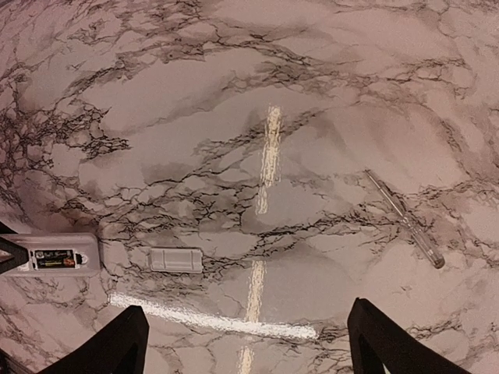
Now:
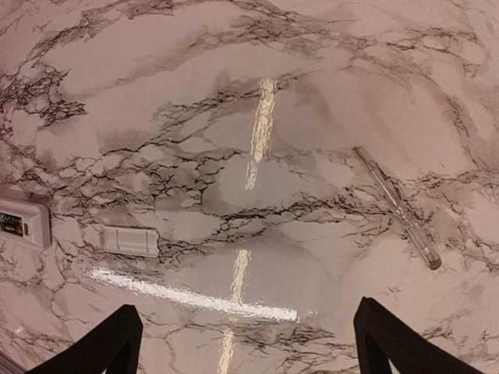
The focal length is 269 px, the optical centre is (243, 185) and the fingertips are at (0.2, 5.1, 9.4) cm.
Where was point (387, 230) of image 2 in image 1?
[396, 238]
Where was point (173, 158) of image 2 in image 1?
[214, 187]
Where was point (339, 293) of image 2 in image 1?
[359, 294]
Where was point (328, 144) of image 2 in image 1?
[343, 169]
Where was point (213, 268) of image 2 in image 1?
[251, 279]
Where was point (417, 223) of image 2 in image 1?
[421, 229]
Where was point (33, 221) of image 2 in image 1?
[87, 250]
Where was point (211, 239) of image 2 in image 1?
[250, 254]
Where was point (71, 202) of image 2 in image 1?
[117, 227]
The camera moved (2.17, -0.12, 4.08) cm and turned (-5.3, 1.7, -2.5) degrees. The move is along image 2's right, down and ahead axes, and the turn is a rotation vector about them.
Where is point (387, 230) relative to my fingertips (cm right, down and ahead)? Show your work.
Match in image 1: (396, 238)
Lens distortion: too large to triangulate
Estimated depth ≈ 19.9 cm
Right of the camera ≈ 11.9 cm
Down from the camera ≈ 3.8 cm
From the fingertips = (right, down, depth) − fingertips = (11.9, 3.8, 19.9) − (0.2, 5.1, 9.4) = (11.7, -1.3, 10.5) cm
Between the fingers? no
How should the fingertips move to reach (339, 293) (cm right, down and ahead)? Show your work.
Match in image 1: (359, 294)
Lens distortion: too large to triangulate
Estimated depth ≈ 20.5 cm
Right of the camera ≈ 8.1 cm
Down from the camera ≈ 9.1 cm
From the fingertips = (right, down, depth) − fingertips = (8.1, 9.1, 20.5) − (0.2, 5.1, 9.4) = (7.9, 4.0, 11.1) cm
Between the fingers? no
